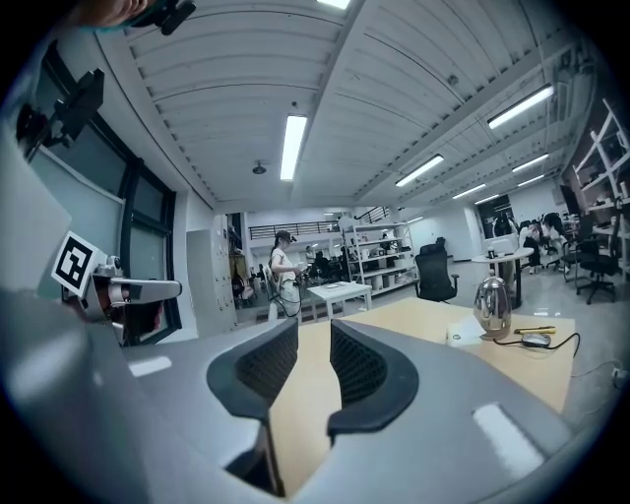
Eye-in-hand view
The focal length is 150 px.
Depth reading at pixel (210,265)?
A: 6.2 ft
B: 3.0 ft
A: 6.2 ft
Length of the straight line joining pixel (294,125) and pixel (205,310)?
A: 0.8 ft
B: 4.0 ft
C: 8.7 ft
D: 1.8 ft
C: 8.7 ft
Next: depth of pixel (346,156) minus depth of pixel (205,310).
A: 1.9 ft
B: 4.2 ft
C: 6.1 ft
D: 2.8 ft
A: 1.9 ft
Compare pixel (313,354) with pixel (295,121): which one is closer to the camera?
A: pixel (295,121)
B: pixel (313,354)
B: pixel (313,354)
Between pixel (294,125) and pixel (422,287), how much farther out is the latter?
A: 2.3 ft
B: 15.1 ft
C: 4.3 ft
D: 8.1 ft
A: 2.3 ft
